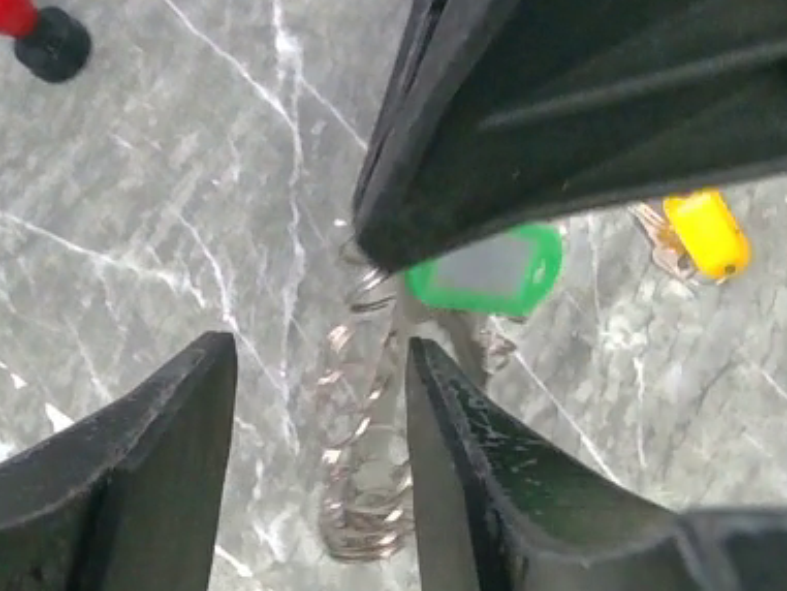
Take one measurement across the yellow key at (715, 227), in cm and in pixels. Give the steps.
True span ≈ 2.3 cm
Endpoints: (685, 246), (734, 216)
Span in pixels = √((734 − 685)² + (246 − 216)²) = 57 px
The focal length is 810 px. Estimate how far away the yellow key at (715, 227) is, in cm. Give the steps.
Distance = focal length × true span ÷ span in pixels = 810 × 2.3 ÷ 57 = 32.7 cm
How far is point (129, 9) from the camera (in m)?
0.48
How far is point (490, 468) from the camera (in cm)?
9.6
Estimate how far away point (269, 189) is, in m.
0.42
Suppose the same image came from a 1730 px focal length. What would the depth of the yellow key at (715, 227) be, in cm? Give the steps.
Distance = focal length × true span ÷ span in pixels = 1730 × 2.3 ÷ 57 = 69.8 cm
